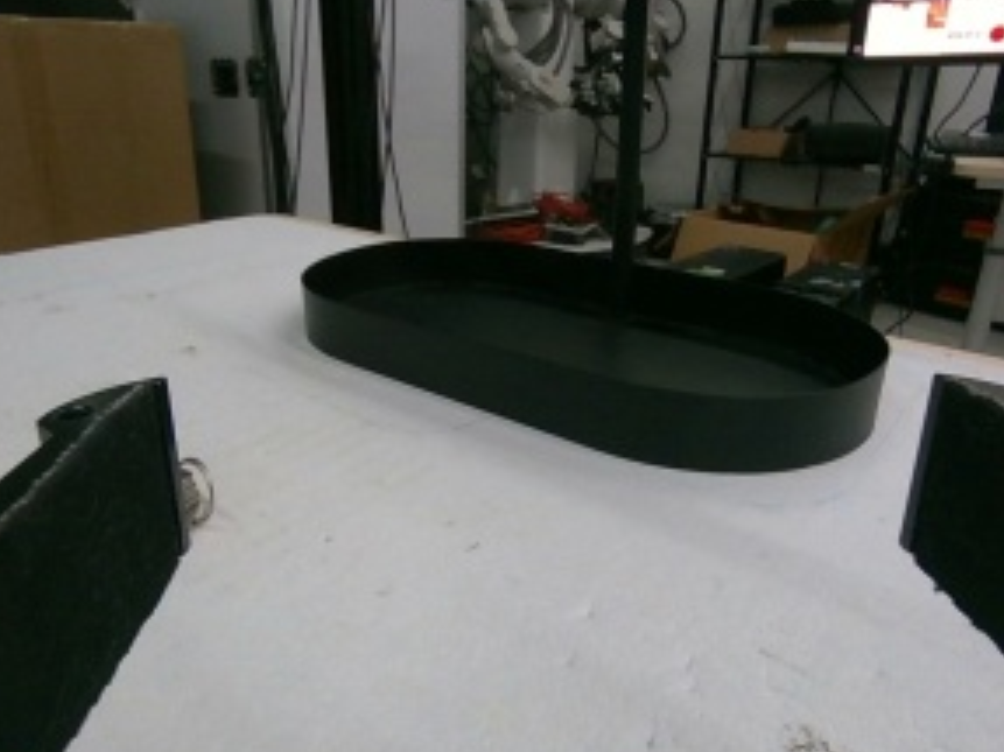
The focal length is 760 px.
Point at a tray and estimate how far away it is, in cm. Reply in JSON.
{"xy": [596, 351], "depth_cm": 37.8}
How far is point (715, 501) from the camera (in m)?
0.248
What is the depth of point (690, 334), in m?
0.397
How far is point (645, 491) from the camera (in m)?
0.255
